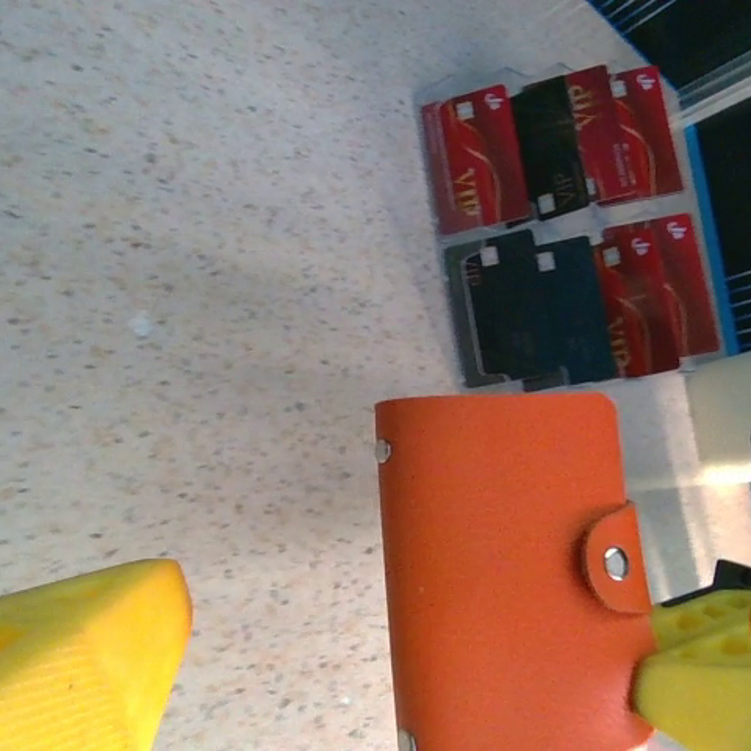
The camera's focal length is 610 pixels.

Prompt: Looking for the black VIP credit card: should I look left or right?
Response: right

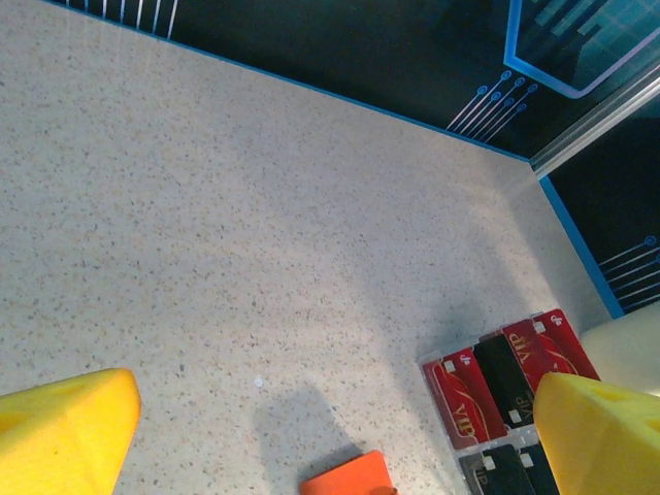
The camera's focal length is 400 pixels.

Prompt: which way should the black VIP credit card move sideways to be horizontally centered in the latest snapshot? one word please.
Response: left

